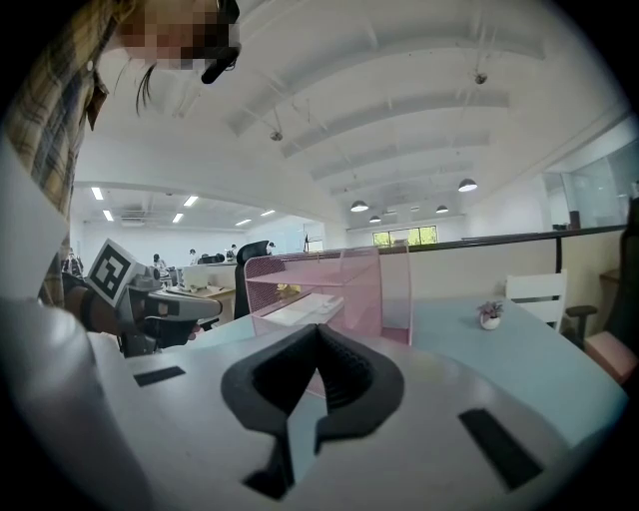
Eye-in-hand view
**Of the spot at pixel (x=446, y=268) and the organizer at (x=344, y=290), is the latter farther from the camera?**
No

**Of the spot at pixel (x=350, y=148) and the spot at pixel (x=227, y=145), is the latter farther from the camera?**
No

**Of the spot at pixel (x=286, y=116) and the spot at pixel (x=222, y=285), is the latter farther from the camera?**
No

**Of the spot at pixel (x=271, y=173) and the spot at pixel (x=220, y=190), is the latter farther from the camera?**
No

